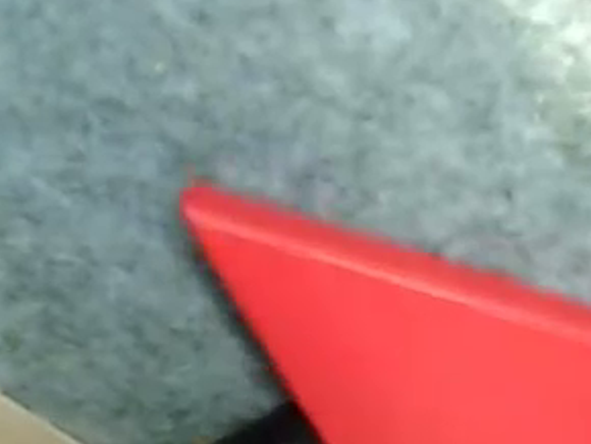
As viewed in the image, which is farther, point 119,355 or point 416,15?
point 119,355

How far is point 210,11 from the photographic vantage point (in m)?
0.101

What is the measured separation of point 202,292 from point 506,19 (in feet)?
0.158

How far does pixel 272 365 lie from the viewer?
0.383ft

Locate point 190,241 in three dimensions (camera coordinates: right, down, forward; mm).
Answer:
(-12, 2, 111)

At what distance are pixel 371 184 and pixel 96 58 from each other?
33mm

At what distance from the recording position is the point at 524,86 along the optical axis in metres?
0.100

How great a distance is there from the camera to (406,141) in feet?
0.339

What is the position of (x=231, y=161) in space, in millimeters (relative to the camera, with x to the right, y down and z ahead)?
(-7, -7, 107)

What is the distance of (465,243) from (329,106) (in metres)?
0.023

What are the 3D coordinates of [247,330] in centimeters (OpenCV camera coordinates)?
(-0.6, 1.4, 11.5)

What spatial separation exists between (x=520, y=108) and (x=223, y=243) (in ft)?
0.118

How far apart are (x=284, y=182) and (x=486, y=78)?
0.085 feet

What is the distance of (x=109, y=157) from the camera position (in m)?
0.109

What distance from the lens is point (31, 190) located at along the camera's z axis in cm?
11.1

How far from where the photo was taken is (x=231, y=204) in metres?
0.103

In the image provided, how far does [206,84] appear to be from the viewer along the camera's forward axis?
0.340 feet

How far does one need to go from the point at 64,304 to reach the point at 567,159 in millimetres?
63

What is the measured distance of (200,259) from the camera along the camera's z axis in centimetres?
11.2
